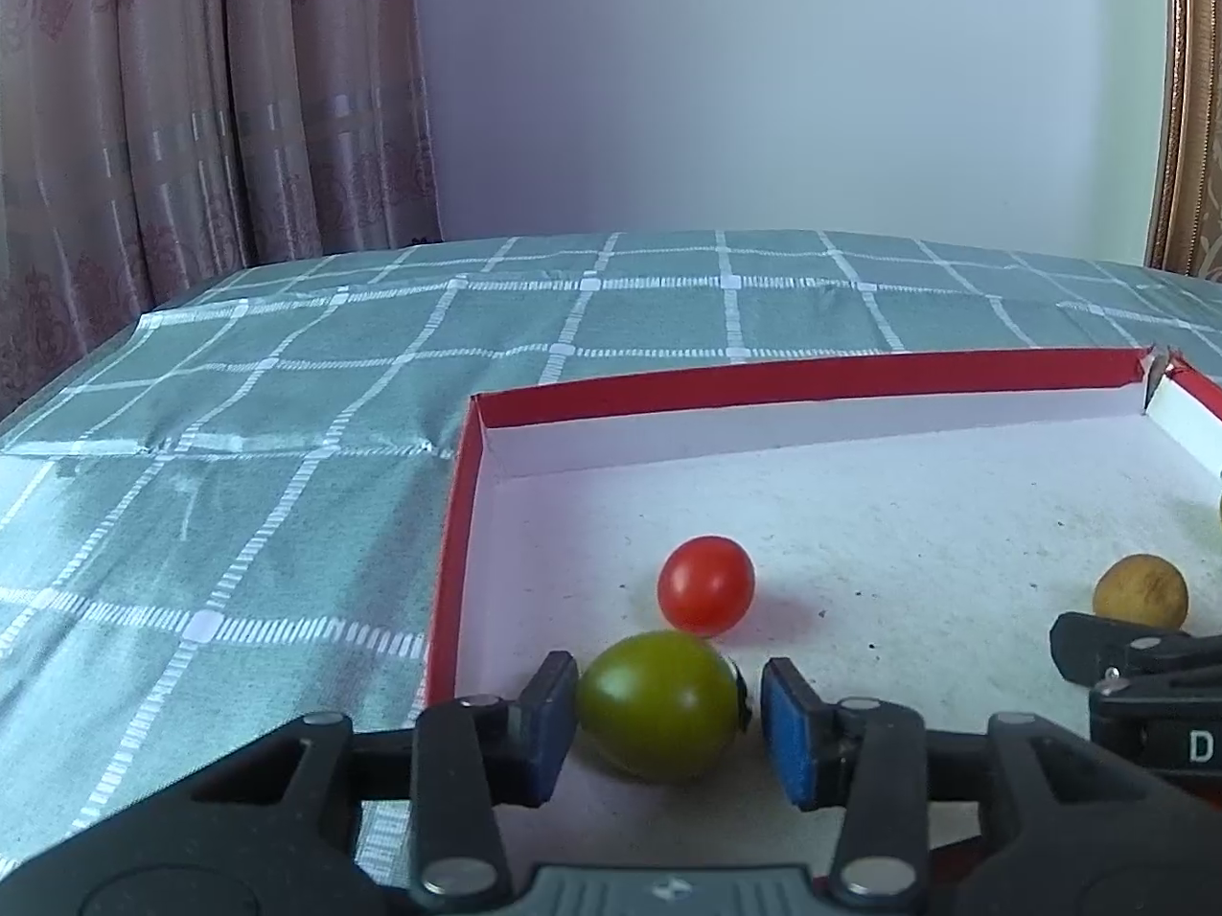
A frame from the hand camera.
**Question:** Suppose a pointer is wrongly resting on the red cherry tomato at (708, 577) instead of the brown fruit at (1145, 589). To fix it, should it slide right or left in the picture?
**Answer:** right

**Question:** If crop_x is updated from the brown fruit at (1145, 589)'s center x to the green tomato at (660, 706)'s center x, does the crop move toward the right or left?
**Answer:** left

